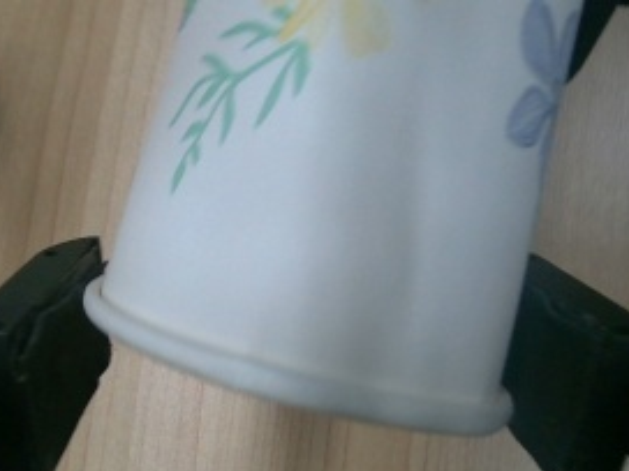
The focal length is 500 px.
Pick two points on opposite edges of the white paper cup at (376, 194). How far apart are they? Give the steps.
True size ≈ 5.7 cm
Opposite edges: (143, 154), (533, 221)
Size in the image = sqrt((533 - 143)^2 + (221 - 154)^2) = 396 px
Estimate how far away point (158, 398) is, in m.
0.167
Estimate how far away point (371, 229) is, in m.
0.064
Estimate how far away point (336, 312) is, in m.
0.064
